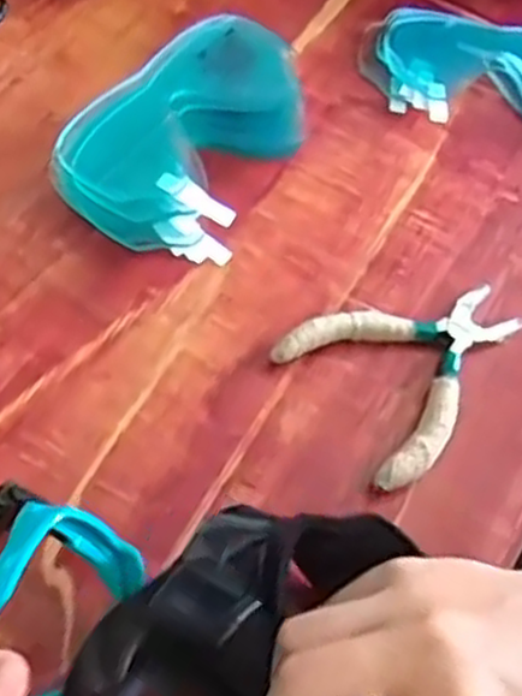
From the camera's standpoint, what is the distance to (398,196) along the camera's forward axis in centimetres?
51.9

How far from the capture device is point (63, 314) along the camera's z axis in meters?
0.454

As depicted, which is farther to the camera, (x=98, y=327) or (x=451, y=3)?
(x=451, y=3)

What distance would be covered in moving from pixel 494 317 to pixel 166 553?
220mm

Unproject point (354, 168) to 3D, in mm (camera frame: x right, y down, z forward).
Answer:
(57, -111, 525)

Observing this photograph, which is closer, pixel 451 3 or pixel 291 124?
pixel 291 124

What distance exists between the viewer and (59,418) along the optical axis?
0.428 m

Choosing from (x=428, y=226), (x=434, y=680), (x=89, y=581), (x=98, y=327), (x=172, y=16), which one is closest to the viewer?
(x=434, y=680)

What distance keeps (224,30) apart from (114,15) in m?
0.116

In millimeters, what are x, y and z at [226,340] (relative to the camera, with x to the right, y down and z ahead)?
(-19, -5, 461)

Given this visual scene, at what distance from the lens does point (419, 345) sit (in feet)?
1.554

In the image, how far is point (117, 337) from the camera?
17.84 inches

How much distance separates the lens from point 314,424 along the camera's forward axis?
0.441m

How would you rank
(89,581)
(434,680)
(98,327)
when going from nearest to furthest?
(434,680) → (89,581) → (98,327)

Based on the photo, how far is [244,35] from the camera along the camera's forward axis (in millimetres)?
490

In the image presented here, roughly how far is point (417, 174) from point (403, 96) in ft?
0.196

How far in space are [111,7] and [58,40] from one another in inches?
1.84

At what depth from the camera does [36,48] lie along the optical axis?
53.7 cm

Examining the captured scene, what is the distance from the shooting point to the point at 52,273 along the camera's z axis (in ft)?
1.520

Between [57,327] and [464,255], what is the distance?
0.236 metres

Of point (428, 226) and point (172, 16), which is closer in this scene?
point (428, 226)

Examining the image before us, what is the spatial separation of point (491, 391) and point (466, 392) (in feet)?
0.055

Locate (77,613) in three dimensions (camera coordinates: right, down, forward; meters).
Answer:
(-0.083, 0.118, 0.393)
